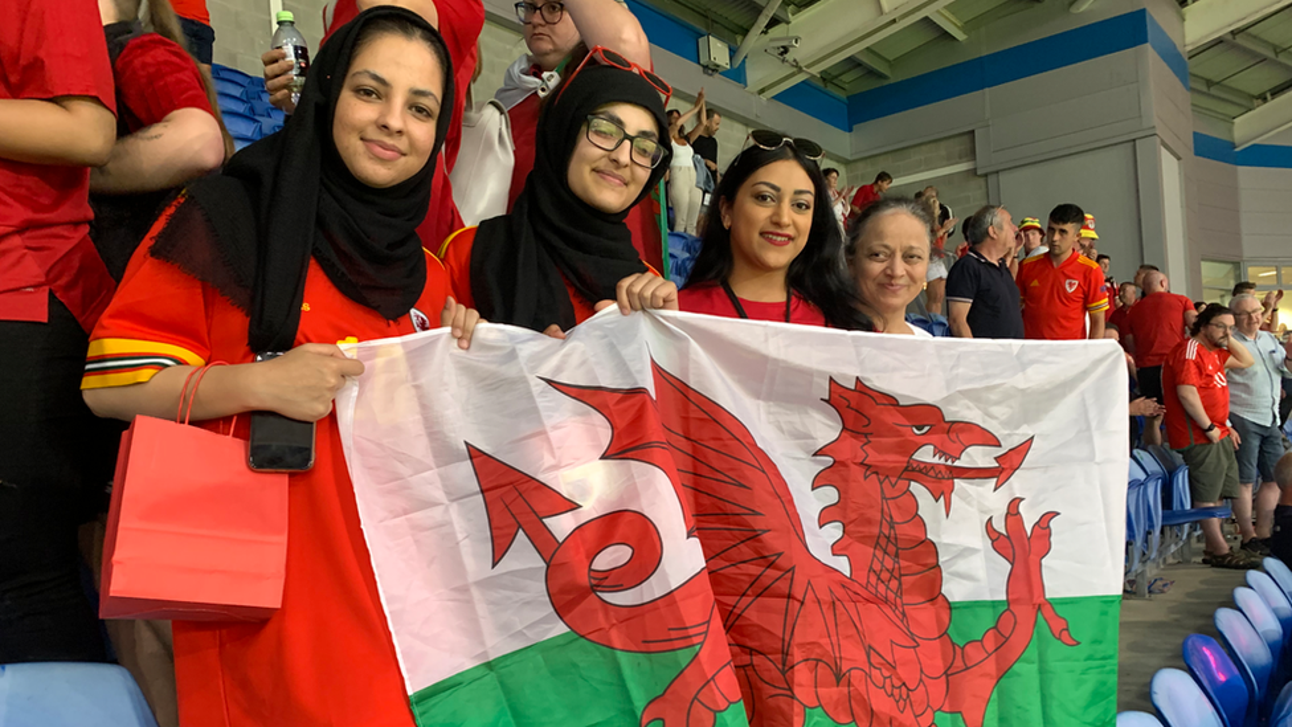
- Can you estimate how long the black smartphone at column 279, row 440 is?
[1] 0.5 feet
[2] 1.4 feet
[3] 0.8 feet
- 1
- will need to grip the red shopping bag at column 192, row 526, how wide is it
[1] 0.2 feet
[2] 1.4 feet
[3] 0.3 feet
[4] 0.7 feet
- 4
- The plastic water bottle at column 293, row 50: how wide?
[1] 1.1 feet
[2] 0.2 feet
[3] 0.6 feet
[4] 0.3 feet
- 2
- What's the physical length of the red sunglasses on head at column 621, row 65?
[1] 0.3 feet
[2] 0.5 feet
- 2
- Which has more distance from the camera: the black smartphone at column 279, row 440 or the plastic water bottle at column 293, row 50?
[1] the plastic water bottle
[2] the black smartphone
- 1
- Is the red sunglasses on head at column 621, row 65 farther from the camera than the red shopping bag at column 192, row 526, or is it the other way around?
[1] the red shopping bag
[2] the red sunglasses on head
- 2
